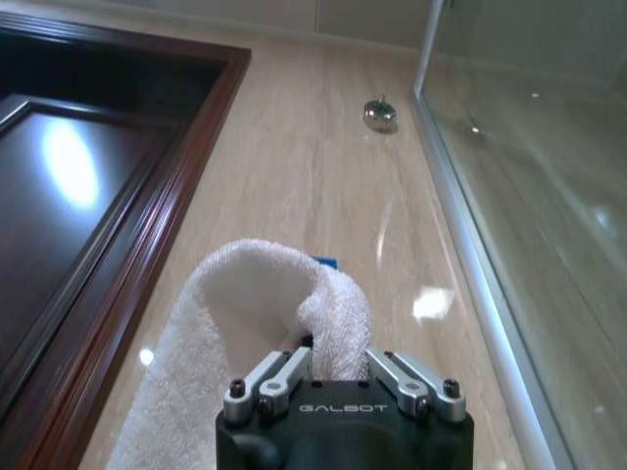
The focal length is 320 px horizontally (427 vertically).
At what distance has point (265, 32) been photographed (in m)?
1.197

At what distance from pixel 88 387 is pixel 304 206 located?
395 mm

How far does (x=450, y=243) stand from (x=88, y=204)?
2.554ft

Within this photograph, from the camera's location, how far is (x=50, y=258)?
2.027 feet

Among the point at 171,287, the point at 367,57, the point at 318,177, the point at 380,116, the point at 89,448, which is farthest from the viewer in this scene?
the point at 367,57

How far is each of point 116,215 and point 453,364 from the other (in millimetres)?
703

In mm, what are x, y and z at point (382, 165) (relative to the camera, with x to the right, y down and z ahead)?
(147, -127, 731)

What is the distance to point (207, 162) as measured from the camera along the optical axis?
0.676 metres

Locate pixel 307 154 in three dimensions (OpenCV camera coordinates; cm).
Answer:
(-2.6, -14.7, 73.0)

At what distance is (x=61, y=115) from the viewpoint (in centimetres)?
92.1

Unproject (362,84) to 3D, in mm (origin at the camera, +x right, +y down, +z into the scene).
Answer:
(141, -369, 1008)

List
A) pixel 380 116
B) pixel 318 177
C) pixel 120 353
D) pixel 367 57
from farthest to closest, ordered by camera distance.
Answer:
pixel 367 57
pixel 380 116
pixel 318 177
pixel 120 353

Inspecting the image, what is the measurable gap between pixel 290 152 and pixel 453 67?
0.462 m

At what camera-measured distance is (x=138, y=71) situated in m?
0.971

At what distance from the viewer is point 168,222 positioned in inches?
21.12

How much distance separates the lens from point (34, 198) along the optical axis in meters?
0.710

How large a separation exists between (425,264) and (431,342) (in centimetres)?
12.7

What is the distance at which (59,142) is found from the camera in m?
0.842

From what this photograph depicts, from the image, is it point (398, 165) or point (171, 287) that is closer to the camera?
point (171, 287)

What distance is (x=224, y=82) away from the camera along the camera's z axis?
2.925 feet

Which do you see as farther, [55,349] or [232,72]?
[232,72]

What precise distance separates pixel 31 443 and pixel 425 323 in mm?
485

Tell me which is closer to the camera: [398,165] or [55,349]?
[55,349]
